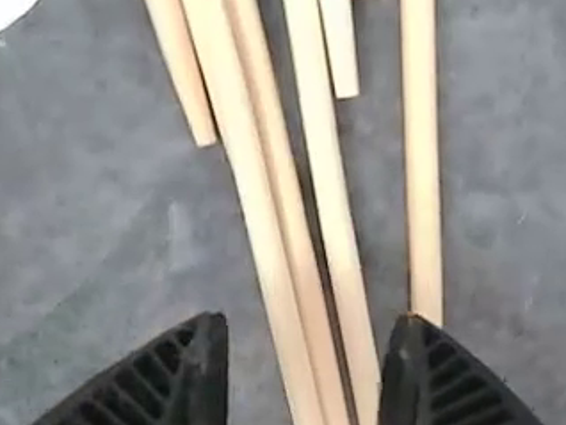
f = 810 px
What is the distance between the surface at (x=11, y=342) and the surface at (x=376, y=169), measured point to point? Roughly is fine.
0.08 metres

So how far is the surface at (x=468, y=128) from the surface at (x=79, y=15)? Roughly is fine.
0.07 metres

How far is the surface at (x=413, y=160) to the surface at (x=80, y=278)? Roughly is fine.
0.07 metres

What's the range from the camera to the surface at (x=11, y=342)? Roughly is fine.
0.16 metres

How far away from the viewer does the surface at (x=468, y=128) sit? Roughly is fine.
0.15 metres

